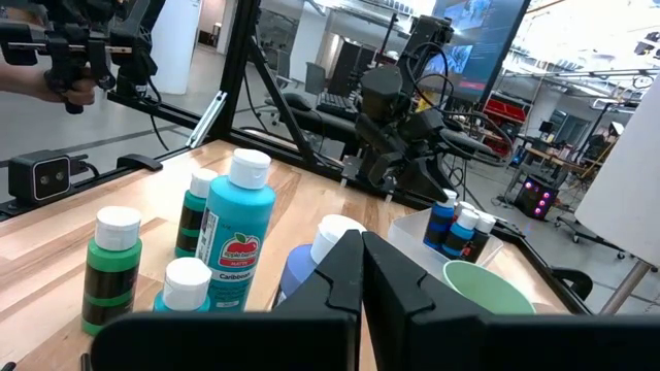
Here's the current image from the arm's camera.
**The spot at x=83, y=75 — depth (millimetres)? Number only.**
516

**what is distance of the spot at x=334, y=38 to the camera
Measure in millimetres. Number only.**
4457

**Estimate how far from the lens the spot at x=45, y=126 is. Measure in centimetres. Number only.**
227.9

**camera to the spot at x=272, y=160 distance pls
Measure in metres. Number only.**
0.759

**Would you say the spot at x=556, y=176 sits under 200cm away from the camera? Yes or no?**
No

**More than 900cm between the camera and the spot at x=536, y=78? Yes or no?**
No

